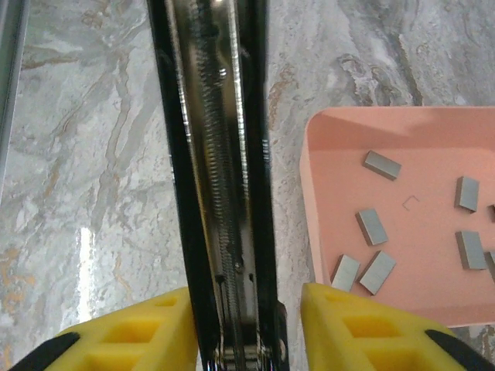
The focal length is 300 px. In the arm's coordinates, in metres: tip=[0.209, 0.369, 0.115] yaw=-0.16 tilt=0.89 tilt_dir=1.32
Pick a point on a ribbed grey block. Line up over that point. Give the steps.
Ribbed grey block: at (348, 266)
Where the gripper would land: (251, 300)
Offset right in the image ~ 0.073 m
Offset up in the image ~ 0.027 m
Image right, in the arm's axes = (cos(yaw), sin(yaw)) = (cos(-0.16), sin(-0.16)) = (0.987, -0.159)
Image up, in the arm's axes = (-sin(yaw), cos(yaw)) = (0.159, 0.987)
Move = offset right * image right + offset up * image up = 0.073 * (0.987, -0.159) + 0.027 * (0.159, 0.987) = (0.076, 0.015) m
Target = tip + move = (0.209, 0.369) + (0.076, 0.015) = (0.285, 0.384) m
Length of the move = sqrt(0.076**2 + 0.015**2) = 0.077 m
Lined up before moving (within 0.02 m)? 0.077 >= 0.02, so no
